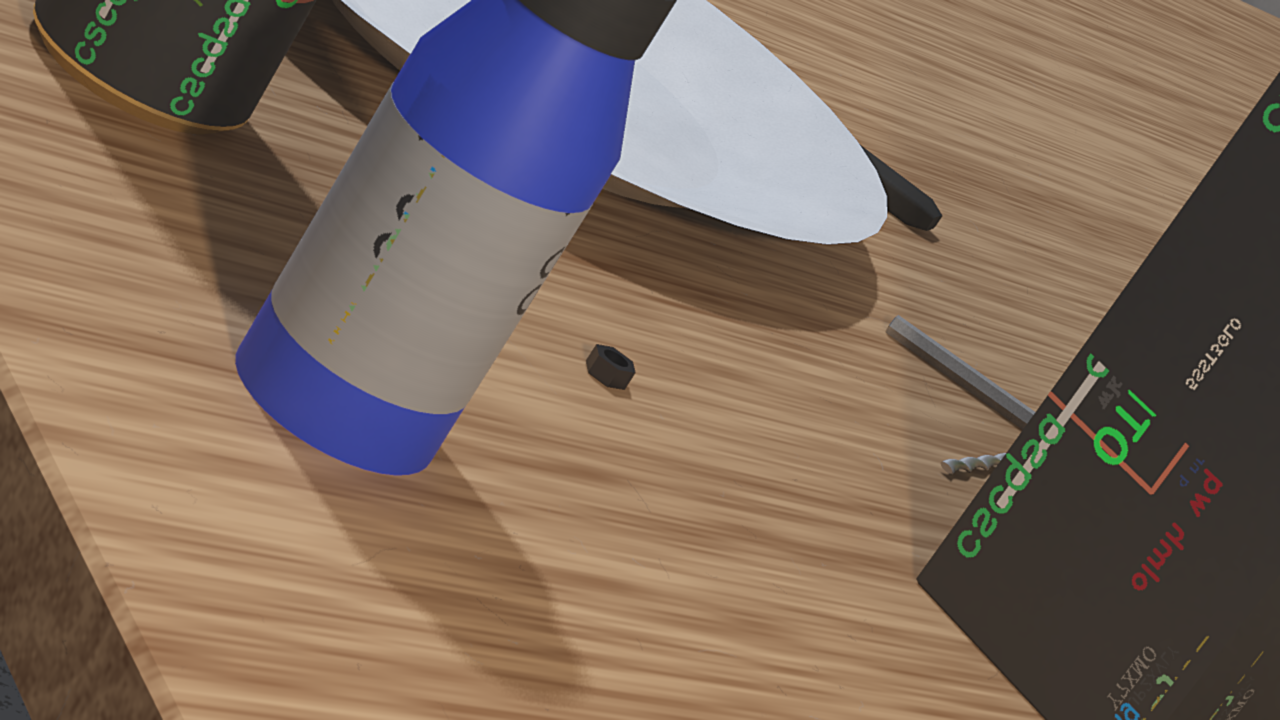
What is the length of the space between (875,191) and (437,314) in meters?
0.31

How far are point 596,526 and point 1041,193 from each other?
46.0 centimetres

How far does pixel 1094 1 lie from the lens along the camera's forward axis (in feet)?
4.48

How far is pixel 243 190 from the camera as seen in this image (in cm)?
61.1

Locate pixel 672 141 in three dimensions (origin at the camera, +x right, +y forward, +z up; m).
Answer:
(0.009, 0.794, 0.061)

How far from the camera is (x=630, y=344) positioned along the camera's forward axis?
0.66 m

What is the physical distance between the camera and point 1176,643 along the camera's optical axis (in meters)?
0.59

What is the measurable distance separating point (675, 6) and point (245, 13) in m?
0.28

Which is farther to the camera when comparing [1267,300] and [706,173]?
[706,173]

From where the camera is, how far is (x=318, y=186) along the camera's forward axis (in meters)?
0.64

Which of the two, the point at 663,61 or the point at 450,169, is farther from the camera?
the point at 663,61

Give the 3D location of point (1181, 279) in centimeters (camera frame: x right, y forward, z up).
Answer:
(11.3, 59.4, 1.7)

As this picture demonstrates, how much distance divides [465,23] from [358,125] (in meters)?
0.18

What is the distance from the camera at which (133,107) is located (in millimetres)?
609

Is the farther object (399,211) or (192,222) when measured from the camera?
(192,222)

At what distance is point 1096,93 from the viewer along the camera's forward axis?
1187 mm

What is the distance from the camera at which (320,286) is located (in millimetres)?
522
